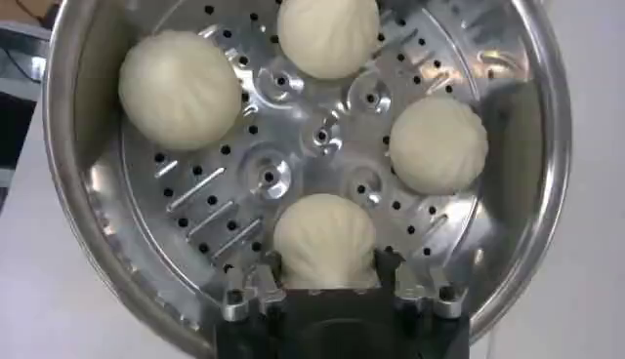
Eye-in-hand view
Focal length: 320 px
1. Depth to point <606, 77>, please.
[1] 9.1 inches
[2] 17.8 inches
2
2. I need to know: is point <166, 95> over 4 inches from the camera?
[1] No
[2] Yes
2
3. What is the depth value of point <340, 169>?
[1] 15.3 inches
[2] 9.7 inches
2
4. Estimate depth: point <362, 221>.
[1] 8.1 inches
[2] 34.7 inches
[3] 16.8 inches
1
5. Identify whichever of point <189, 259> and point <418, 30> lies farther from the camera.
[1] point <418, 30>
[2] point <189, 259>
1
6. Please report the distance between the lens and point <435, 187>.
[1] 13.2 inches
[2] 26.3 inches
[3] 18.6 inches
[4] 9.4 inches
4
